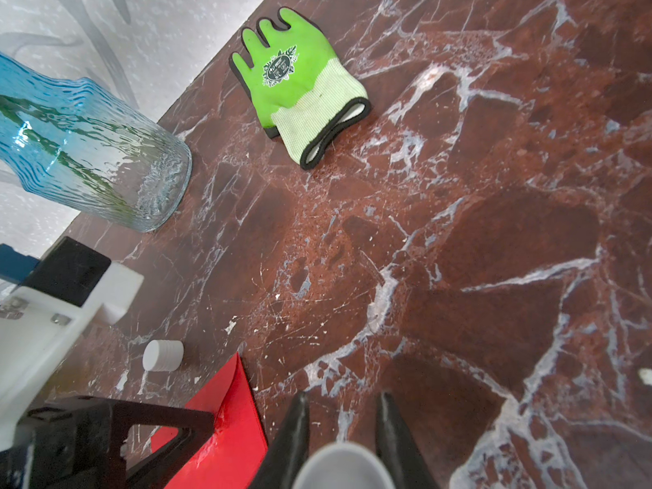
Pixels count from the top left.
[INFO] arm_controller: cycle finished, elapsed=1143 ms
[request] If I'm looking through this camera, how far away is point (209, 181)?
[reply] 324 mm
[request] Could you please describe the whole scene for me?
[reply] The photo shows a reddish-brown marble-patterned surface with pale veins, seen at a tilt. A green glove and a bluish glass vessel with stems inside are near the top, and a small white item and something red are towards the lower left. Black and white mechanical parts, including dark gripper fingers, reach in from the left and the bottom.
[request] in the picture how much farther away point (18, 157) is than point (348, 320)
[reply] 90 mm
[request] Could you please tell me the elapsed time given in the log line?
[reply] The elapsed time is 1143 ms.
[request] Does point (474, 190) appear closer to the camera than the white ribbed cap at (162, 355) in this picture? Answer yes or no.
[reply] yes
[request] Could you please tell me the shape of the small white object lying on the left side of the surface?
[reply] It is a short cylinder.
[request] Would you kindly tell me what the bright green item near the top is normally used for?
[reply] It is a glove, normally worn to protect the hand during work.
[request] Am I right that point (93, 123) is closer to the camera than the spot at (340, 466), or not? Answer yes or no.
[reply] no
